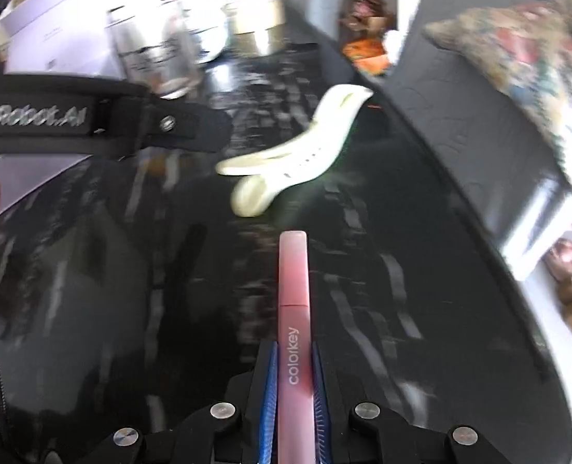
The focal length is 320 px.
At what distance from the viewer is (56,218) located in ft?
0.739

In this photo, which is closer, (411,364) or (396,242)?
(411,364)

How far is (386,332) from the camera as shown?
0.129m

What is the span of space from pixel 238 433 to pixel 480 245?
15.0 cm

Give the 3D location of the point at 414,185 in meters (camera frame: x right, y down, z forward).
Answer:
(0.078, -0.030, 0.183)

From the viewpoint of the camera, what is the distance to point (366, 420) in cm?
6.8

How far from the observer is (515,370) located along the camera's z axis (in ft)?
0.346

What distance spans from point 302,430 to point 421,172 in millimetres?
164

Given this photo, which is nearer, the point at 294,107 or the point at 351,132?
the point at 351,132

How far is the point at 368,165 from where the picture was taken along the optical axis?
0.199 meters

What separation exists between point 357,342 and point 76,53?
55.1 cm

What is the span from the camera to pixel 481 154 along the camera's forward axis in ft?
1.015

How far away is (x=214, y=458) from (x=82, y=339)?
13.5 centimetres

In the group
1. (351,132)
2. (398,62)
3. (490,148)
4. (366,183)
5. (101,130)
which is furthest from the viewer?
(398,62)

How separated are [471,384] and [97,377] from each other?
0.180 metres

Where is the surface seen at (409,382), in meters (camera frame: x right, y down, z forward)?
(0.051, 0.061, 0.113)

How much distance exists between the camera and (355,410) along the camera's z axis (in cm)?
7.2

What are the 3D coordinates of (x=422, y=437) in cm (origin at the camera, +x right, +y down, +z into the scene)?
(3.5, 5.2, 6.3)

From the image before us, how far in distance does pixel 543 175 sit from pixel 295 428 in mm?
306

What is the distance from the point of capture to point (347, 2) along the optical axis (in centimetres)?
218.8

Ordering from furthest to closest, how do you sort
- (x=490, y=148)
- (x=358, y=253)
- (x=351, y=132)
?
(x=490, y=148) > (x=351, y=132) > (x=358, y=253)

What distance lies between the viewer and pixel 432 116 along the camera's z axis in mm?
390

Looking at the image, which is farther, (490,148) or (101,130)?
(490,148)
